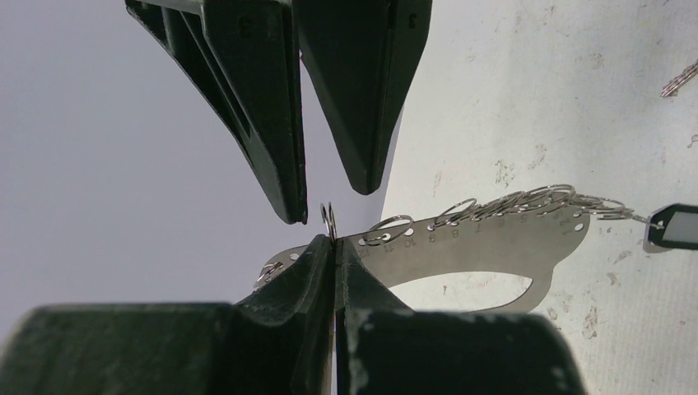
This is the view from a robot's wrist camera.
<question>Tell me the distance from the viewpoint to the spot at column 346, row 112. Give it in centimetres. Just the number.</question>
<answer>14.8</answer>
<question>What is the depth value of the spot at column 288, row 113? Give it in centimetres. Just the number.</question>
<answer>11.3</answer>
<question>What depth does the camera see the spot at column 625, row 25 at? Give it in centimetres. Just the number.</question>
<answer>26.7</answer>
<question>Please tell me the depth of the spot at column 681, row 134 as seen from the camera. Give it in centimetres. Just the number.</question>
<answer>21.4</answer>
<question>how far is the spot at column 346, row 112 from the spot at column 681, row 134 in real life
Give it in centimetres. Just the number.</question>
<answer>21.3</answer>
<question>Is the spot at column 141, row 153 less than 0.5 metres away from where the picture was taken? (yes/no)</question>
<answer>No.</answer>
